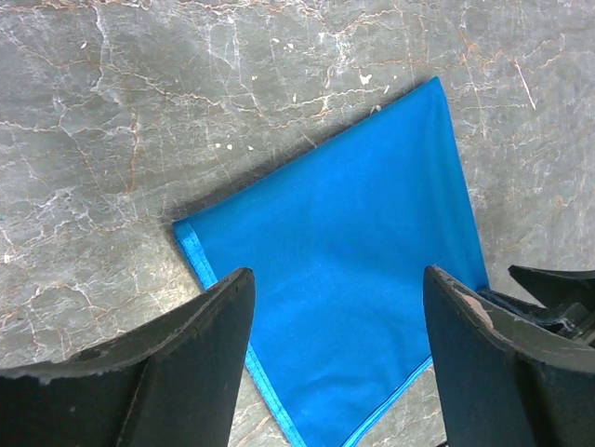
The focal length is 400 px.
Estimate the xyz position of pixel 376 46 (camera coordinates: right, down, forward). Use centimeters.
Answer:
(6.0, -13.2, 29.5)

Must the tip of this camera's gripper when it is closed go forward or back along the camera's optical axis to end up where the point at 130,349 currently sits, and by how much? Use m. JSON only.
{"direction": "back", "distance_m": 0.069}

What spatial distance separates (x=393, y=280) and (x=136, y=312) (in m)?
0.197

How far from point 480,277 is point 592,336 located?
143mm

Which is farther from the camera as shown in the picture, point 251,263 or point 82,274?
point 251,263

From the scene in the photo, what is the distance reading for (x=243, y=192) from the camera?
0.247 meters

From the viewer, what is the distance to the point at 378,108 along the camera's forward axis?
0.304m

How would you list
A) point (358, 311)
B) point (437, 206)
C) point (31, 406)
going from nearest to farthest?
point (31, 406), point (358, 311), point (437, 206)

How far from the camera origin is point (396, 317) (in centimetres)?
34.2

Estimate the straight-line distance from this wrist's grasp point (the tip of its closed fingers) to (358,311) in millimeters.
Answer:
180

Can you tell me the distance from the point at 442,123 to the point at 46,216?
286mm

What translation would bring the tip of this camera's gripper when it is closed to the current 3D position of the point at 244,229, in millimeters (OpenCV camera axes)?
(-46, -15, 102)

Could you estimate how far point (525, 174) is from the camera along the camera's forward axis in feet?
1.419

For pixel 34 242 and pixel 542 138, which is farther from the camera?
pixel 542 138

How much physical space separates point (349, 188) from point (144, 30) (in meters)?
0.156

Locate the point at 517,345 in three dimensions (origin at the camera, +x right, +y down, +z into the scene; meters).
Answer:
(0.042, 0.023, 0.072)

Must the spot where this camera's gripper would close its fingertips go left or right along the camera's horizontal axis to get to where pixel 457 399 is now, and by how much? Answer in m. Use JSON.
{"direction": "right", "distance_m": 0.027}

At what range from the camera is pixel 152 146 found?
22.6 cm

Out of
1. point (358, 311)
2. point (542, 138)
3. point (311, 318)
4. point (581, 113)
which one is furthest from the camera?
point (581, 113)

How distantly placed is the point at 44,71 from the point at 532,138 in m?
0.449

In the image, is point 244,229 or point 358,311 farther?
point 358,311

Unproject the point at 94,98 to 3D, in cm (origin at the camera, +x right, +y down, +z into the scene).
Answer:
(-9.9, -6.1, 20.8)

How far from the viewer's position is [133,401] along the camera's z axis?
0.216ft

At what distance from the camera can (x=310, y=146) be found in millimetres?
277

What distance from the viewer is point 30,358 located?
211mm

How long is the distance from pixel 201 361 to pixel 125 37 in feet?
0.599

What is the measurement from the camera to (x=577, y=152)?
1.632 feet
